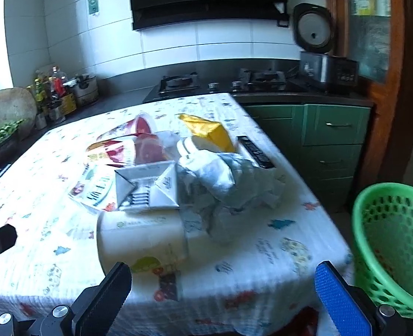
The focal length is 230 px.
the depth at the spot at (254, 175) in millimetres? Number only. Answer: 250
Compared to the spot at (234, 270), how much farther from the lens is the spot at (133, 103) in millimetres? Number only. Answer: 752
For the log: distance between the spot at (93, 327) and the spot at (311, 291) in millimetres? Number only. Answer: 240
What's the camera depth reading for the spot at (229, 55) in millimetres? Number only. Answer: 1291
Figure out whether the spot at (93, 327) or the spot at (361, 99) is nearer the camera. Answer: spot at (93, 327)
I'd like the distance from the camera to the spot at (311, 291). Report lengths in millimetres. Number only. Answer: 214
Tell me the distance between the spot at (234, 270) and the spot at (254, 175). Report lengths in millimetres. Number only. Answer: 106
